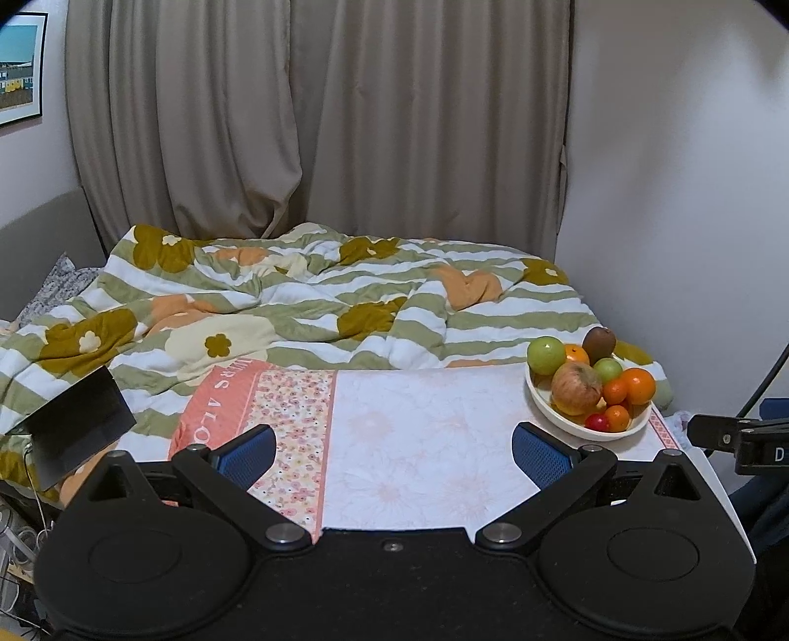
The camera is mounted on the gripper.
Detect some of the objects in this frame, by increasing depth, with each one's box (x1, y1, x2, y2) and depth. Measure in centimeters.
orange fruit: [604, 405, 631, 432]; 40.5 cm
orange fruit: [620, 368, 656, 405]; 41.5 cm
orange fruit: [602, 378, 628, 405]; 42.0 cm
green apple: [527, 336, 567, 376]; 46.6 cm
green apple: [593, 357, 623, 384]; 46.8 cm
orange fruit: [565, 344, 590, 365]; 48.7 cm
brown kiwi: [582, 326, 616, 365]; 48.9 cm
white bowl: [525, 363, 651, 442]; 49.4 cm
green striped floral blanket: [0, 223, 597, 485]; 88.6 cm
beige curtain: [290, 0, 571, 258]; 123.7 cm

